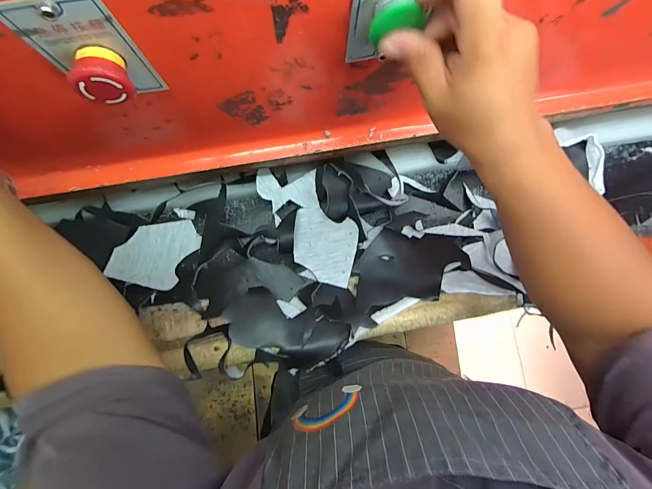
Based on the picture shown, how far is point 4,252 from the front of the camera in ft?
0.784

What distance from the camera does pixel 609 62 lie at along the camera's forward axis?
464 mm

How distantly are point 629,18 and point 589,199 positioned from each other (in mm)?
379

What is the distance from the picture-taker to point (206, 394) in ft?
4.023

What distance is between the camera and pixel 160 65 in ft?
0.805

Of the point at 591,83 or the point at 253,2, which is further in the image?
the point at 591,83

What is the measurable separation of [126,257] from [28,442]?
0.276m

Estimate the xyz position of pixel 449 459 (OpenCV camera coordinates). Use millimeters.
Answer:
(72, 126, 185)

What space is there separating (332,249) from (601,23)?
0.488 m

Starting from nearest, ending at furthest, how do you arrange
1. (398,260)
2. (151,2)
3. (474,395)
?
(151,2) < (474,395) < (398,260)

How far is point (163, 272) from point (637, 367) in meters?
0.520

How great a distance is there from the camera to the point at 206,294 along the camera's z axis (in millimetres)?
451

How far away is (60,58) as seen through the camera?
8.61 inches

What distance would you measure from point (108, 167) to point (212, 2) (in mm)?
273

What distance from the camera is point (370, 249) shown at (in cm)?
46.6

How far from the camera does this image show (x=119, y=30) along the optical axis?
0.207 m

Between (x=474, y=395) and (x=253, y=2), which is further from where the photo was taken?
(x=474, y=395)

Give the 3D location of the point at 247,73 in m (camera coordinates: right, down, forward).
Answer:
(-0.067, -0.146, 0.272)

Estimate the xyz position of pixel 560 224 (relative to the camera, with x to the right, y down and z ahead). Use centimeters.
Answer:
(18.6, -1.6, 25.3)

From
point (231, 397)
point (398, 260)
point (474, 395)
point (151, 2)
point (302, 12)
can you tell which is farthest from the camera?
point (231, 397)

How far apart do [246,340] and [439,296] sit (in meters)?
0.260

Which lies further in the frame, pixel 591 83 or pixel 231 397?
pixel 231 397

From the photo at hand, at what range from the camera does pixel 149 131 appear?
327 mm
